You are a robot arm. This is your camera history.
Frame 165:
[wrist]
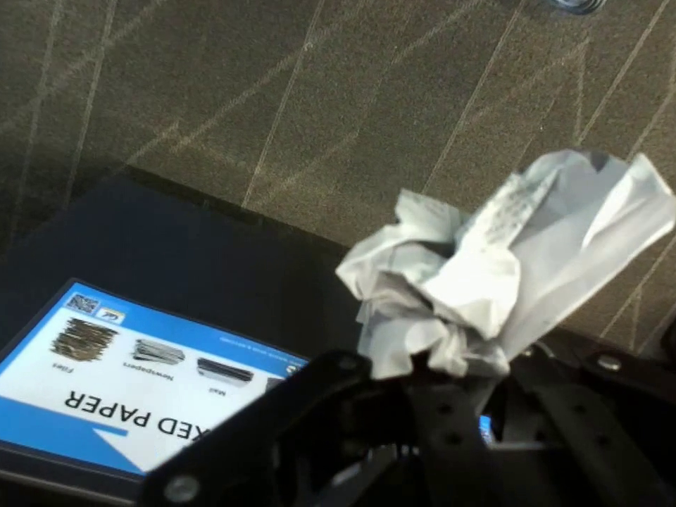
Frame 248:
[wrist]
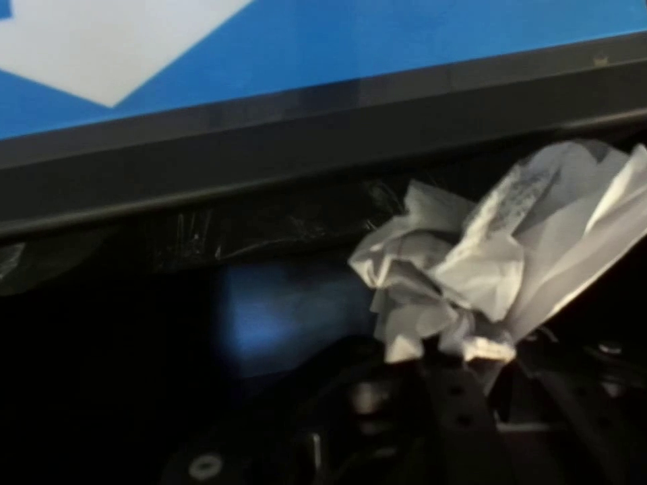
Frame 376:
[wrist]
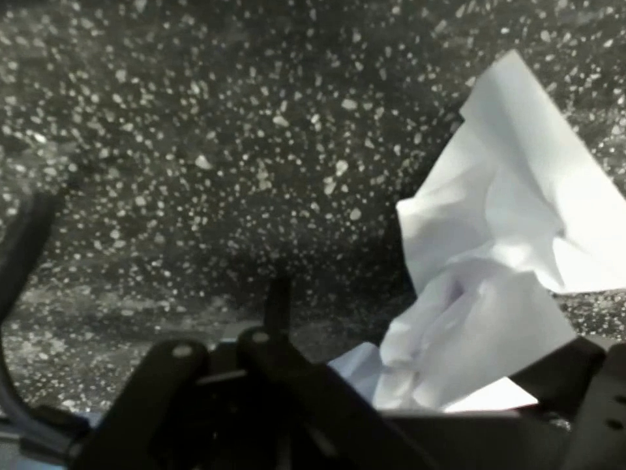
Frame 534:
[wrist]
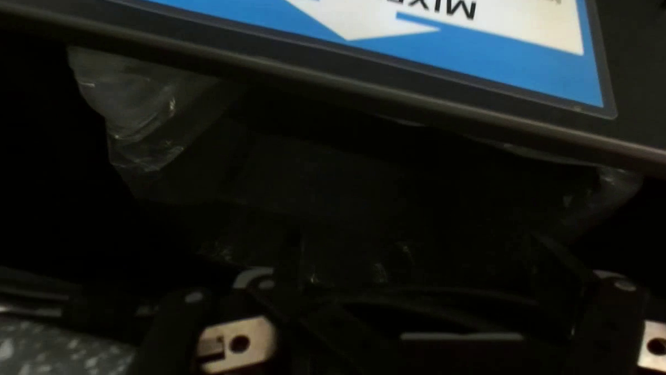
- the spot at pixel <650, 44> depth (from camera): 24.9 cm
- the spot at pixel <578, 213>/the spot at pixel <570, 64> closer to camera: the spot at pixel <570, 64>
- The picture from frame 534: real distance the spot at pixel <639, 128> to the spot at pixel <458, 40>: 10.7 cm
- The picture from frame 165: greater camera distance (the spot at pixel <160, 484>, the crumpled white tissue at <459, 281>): the crumpled white tissue at <459, 281>
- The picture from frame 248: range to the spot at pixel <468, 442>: 8.0 cm
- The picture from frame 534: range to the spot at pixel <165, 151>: 37.6 cm
